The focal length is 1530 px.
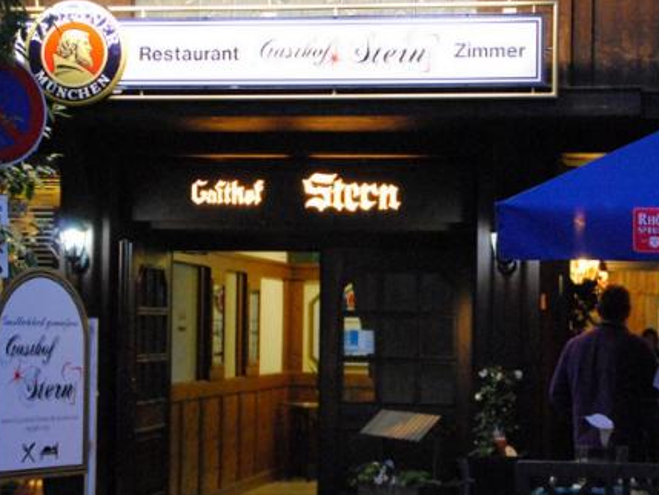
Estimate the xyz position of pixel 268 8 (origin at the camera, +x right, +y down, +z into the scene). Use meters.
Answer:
(-0.47, -1.82, 11.74)

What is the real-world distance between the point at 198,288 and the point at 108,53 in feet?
12.7

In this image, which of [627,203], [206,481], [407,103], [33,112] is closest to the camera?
[627,203]

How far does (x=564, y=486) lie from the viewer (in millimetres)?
6630

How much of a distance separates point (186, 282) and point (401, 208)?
106 inches

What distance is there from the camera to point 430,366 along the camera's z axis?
12.4 metres

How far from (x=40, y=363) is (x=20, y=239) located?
1.05 m

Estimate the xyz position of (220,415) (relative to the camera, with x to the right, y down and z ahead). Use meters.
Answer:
(-1.05, 1.63, 14.85)

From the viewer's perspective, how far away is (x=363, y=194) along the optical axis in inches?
480

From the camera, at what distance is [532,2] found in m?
11.0

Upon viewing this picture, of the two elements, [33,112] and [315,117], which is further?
[315,117]

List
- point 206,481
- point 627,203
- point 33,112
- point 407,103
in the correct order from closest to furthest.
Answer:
point 627,203, point 33,112, point 407,103, point 206,481

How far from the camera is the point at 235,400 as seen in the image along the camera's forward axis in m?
15.3

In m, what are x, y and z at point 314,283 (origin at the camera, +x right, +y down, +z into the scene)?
(-0.17, 0.41, 17.52)

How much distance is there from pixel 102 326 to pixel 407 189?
266 centimetres

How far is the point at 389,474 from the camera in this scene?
39.7 feet

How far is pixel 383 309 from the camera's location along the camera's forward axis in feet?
41.0

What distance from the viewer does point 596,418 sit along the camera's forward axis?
8178 millimetres

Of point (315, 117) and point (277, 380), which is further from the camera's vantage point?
point (277, 380)

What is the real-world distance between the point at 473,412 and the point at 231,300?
162 inches

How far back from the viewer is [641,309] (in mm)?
12833

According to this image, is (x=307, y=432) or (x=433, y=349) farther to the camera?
(x=307, y=432)

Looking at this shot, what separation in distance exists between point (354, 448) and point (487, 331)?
165cm
